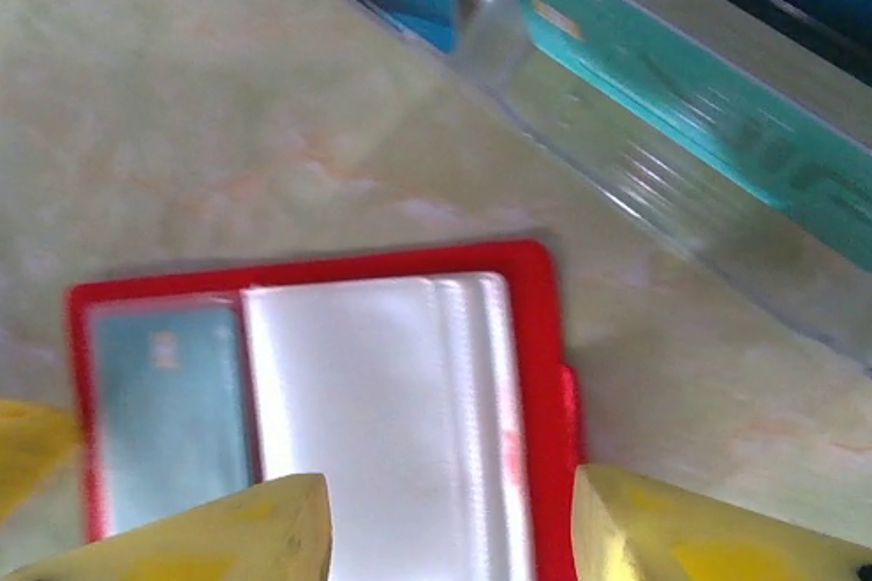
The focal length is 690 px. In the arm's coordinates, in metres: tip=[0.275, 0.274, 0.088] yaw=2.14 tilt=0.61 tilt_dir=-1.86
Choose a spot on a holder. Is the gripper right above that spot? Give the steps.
Holder: at (548, 340)
Spot straight below the gripper: (580, 394)
Offset right in the image: about -0.007 m
Offset up in the image: about 0.013 m
Image right, in the arm's axes = (cos(yaw), sin(yaw)) = (cos(2.14), sin(2.14)) = (-0.539, 0.842)
Image up, in the arm's axes = (-sin(yaw), cos(yaw)) = (-0.842, -0.539)
Move = offset right * image right + offset up * image up = -0.007 * (-0.539, 0.842) + 0.013 * (-0.842, -0.539) = (-0.007, -0.013) m
Target = tip + move = (0.275, 0.274) + (-0.007, -0.013) = (0.268, 0.261) m
Distance to move = sqrt((-0.007)^2 + (-0.013)^2) = 0.015 m
Lined up (within 0.02 m)? 0.015 < 0.02, so yes
